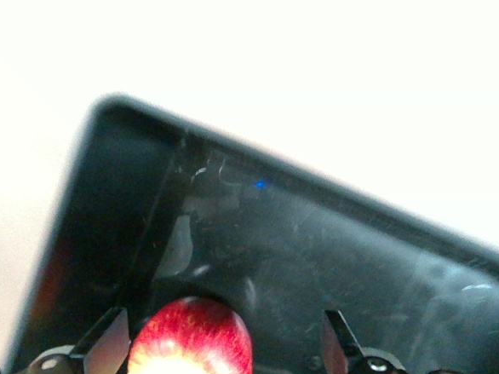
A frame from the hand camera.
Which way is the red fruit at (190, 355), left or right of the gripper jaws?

Left.

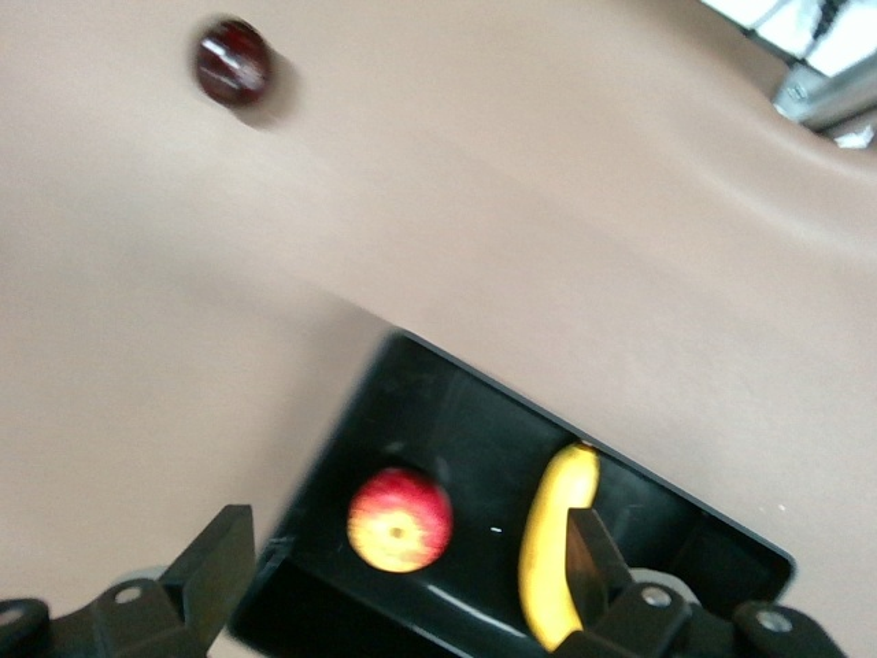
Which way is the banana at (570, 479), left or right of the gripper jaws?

Right.

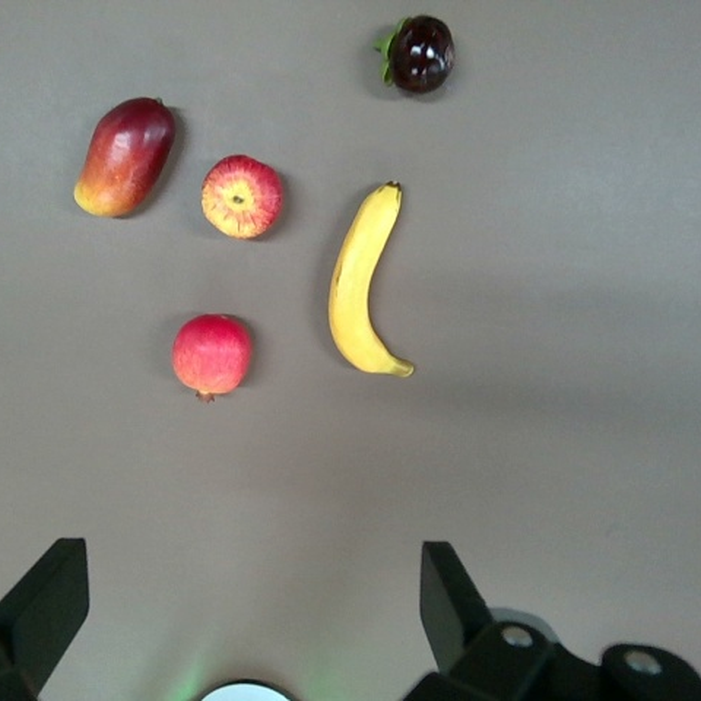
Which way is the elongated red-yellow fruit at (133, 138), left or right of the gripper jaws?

Left.

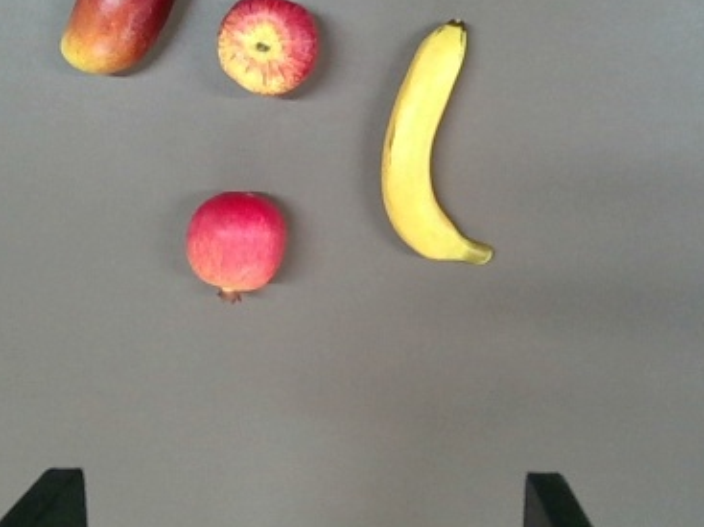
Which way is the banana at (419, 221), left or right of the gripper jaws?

Right.

